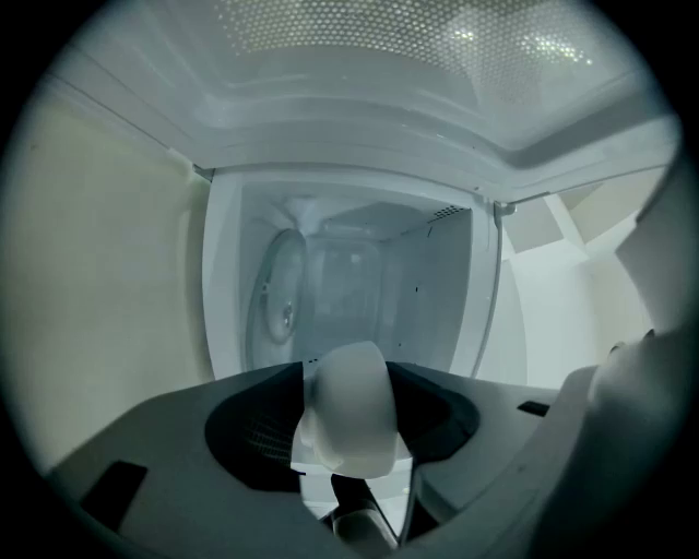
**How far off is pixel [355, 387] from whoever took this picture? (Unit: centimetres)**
7.3cm

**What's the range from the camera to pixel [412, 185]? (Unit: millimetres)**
97mm

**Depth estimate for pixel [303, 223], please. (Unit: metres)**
0.247m

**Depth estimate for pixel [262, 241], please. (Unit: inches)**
5.3in

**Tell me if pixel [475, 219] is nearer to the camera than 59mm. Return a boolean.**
False

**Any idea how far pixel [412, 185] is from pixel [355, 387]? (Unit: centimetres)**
12.6cm

